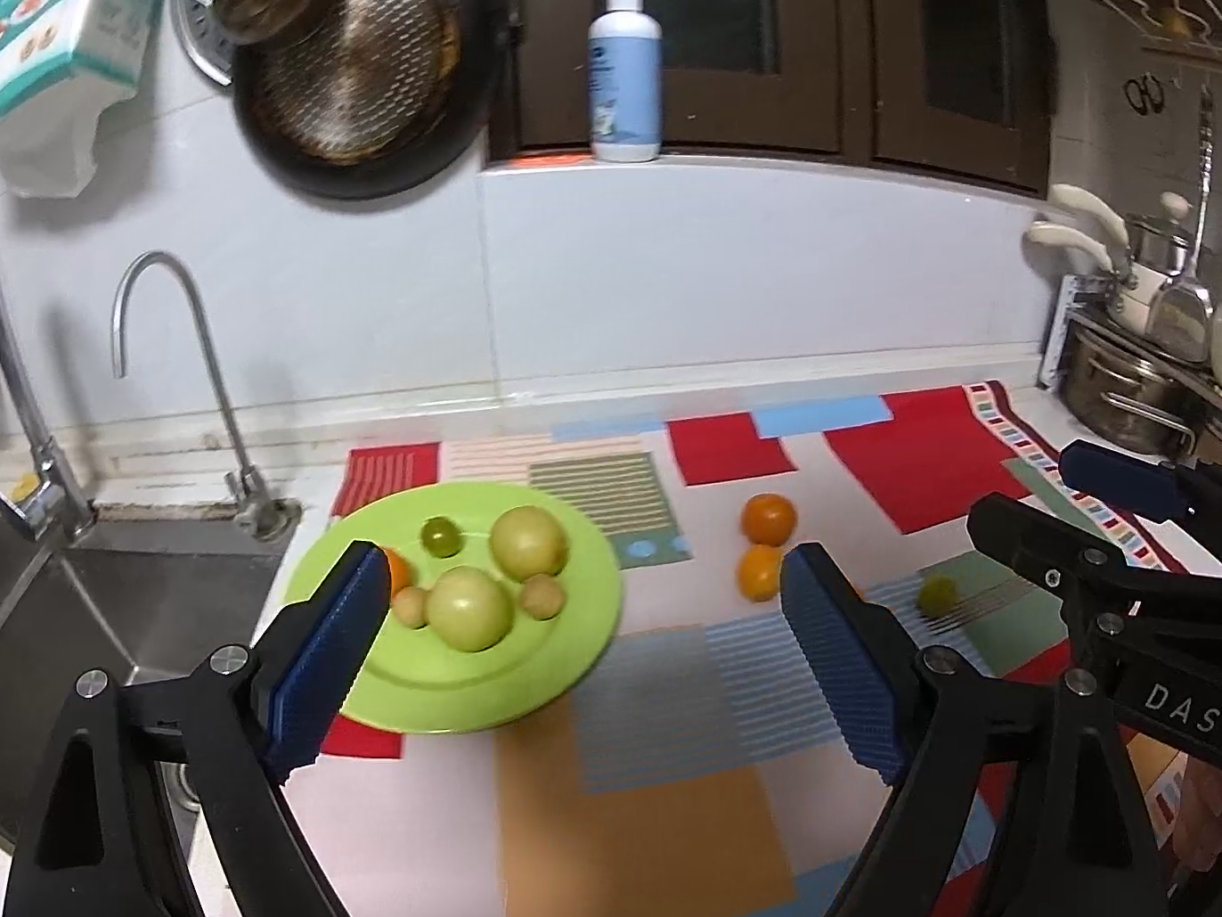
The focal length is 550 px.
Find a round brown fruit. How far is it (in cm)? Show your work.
Location: (529, 540)
Edges: (491, 551), (565, 533)
Apparent size = √((565 - 491)² + (551 - 533)²) = 76 px
Actual size ≈ 4.7 cm
Distance = focal length · actual size / apparent size = 550 · 4.7 / 76 = 34.0 cm
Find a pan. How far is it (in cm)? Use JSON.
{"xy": [370, 105], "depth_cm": 32.7}
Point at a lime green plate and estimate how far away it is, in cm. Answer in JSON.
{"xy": [415, 684], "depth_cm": 26.2}
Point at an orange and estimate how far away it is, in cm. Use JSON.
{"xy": [767, 519], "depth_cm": 35.1}
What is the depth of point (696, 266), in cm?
46.3
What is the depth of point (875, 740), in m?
0.063
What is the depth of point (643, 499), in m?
0.421
